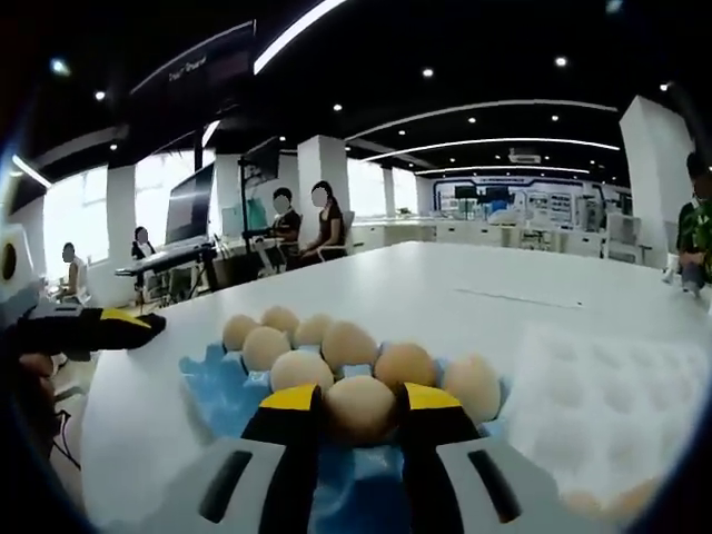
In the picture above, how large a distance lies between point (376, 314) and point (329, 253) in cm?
195.3

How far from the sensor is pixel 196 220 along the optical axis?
0.569 m

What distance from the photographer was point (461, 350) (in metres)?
0.226

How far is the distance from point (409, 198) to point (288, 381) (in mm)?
6417

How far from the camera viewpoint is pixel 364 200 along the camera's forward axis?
593.6 cm

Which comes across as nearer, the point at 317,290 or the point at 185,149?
the point at 317,290

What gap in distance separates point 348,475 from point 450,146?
6455 mm

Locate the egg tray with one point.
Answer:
(223, 385)

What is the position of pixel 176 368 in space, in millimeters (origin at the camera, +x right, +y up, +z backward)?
(-214, -108, -196)

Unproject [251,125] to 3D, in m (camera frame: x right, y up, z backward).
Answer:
(-1.914, 2.681, -3.209)

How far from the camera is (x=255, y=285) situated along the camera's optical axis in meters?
0.557

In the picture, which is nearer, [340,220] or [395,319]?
[395,319]

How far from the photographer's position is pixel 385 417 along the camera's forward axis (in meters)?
0.089

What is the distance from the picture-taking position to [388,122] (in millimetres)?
3836

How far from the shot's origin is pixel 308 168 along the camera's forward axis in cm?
435.7

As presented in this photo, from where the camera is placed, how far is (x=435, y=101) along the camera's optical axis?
2.941m

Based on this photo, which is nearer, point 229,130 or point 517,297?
point 517,297

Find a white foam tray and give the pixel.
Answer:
(606, 385)

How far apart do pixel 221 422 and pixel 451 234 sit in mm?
2853
